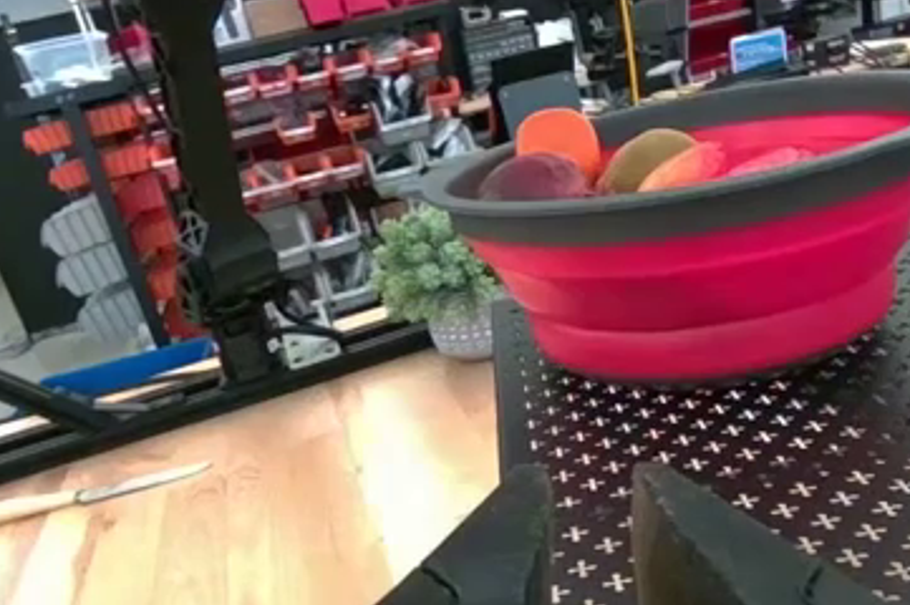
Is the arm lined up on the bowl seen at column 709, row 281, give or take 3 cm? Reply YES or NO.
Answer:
NO
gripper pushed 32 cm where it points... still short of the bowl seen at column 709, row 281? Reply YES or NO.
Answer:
NO
